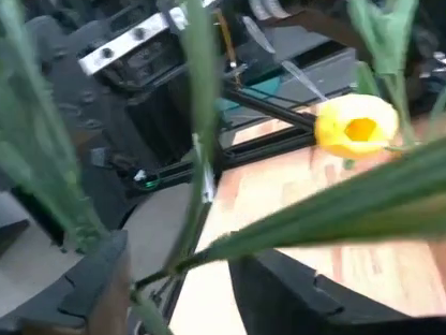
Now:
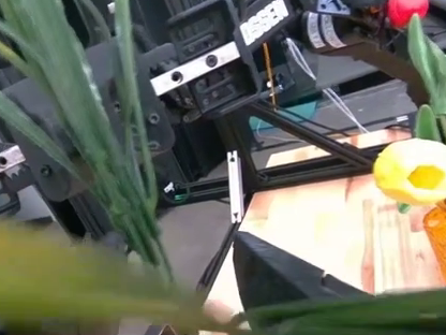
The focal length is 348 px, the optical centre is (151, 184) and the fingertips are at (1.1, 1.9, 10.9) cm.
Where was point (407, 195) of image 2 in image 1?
[347, 150]
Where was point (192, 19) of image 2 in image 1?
out of view
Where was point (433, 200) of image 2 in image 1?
[369, 151]
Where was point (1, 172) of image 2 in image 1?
out of view
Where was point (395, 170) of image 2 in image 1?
[333, 126]
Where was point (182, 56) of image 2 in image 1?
[111, 32]
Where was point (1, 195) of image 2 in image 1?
out of view
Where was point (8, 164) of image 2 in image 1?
out of view
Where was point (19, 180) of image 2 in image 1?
out of view
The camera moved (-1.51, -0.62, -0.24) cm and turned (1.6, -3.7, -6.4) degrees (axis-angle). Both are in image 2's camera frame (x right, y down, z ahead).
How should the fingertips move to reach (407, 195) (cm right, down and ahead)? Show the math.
In image 1: (347, 150)
Lens distortion: small, but the parallax is too slight for a reliable depth
Depth by eye: about 16.1 cm
Right of the camera: about 12.0 cm
Down from the camera: about 0.6 cm
Offset = (right, down, depth) - fingertips = (12.0, 0.6, 16.1) - (1.1, 1.9, 10.9) = (10.9, -1.3, 5.2) cm
Between the fingers? no
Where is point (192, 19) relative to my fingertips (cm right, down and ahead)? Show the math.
In image 1: out of view, so can't triangulate
Depth by eye: about 18.2 cm
Right of the camera = (x - centre x) * depth / focal length = (192 - 151) * 18.2 / 348 = 2.1 cm
Down from the camera = (y - centre y) * depth / focal length = (19 - 184) * 18.2 / 348 = -8.6 cm
Offset = (right, down, depth) - fingertips = (2.1, -8.6, 18.2) - (1.1, 1.9, 10.9) = (1.0, -10.5, 7.3) cm
Between the fingers? no
